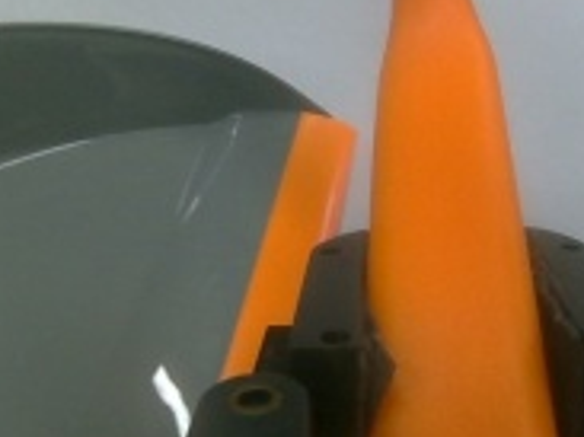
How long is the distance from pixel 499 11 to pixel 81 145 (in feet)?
0.50

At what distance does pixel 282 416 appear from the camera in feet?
0.22

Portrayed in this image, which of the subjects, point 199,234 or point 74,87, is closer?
point 199,234

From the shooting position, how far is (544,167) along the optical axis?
0.628 ft

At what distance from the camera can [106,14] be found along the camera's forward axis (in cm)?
26.4

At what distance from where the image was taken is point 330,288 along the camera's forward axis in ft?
0.29

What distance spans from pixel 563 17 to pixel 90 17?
17.1 centimetres

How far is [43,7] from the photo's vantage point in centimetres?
26.9

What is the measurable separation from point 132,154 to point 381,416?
0.489 ft

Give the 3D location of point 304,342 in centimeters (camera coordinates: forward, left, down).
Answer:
(7.5, -0.2, 1.4)

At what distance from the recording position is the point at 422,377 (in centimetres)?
7.7

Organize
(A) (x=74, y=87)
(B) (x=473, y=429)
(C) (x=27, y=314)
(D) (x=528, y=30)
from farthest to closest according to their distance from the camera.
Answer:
1. (D) (x=528, y=30)
2. (A) (x=74, y=87)
3. (C) (x=27, y=314)
4. (B) (x=473, y=429)

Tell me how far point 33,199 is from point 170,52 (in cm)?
6.1

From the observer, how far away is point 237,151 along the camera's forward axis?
206 millimetres

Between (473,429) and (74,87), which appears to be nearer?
(473,429)

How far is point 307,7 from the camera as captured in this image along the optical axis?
259mm

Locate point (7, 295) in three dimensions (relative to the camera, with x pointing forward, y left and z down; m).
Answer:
(0.176, 0.067, 0.019)
